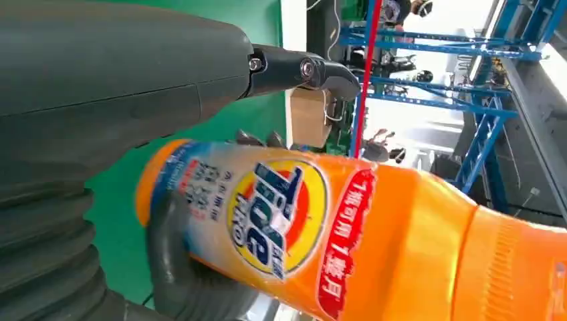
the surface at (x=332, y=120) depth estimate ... 1020mm
